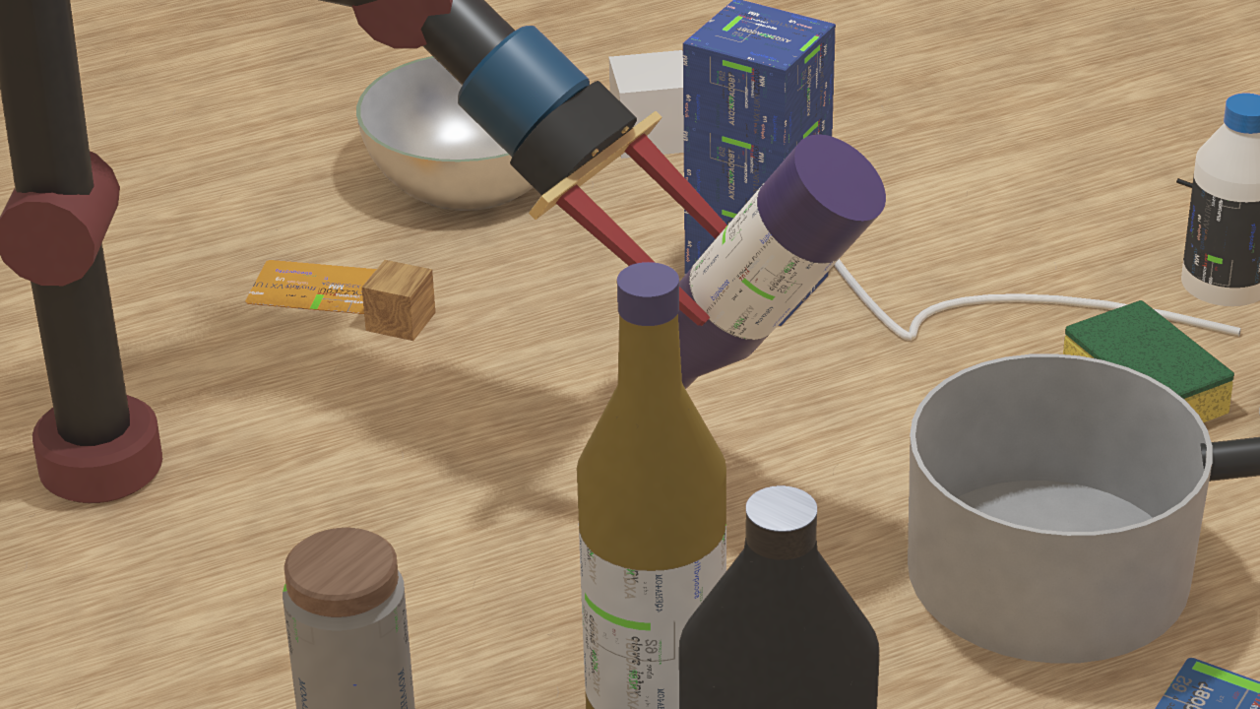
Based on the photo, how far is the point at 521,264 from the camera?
1834mm

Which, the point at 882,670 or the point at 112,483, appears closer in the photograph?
the point at 882,670

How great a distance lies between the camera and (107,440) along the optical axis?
5.307 ft

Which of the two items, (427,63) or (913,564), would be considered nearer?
(913,564)

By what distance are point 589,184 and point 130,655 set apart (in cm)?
56.3

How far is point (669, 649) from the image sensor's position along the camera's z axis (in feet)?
4.473

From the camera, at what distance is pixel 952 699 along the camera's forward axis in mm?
1469

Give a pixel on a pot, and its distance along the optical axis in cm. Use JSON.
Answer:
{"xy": [1060, 478], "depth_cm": 161.7}

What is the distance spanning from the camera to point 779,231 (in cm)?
146.7

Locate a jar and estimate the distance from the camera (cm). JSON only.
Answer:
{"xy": [347, 622], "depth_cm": 135.3}

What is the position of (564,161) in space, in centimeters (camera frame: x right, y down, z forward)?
(-3.7, -11.0, 151.6)

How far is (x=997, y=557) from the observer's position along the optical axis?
1459 millimetres

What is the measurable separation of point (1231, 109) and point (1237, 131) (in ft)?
0.048

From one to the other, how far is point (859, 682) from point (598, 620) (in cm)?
25.8

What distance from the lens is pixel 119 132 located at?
78.41 inches

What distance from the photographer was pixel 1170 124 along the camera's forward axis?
1.971 meters

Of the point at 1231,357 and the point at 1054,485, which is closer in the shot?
the point at 1054,485

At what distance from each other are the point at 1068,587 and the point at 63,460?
0.608 metres

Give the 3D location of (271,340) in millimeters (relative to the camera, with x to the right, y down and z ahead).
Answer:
(-239, -10, 1765)
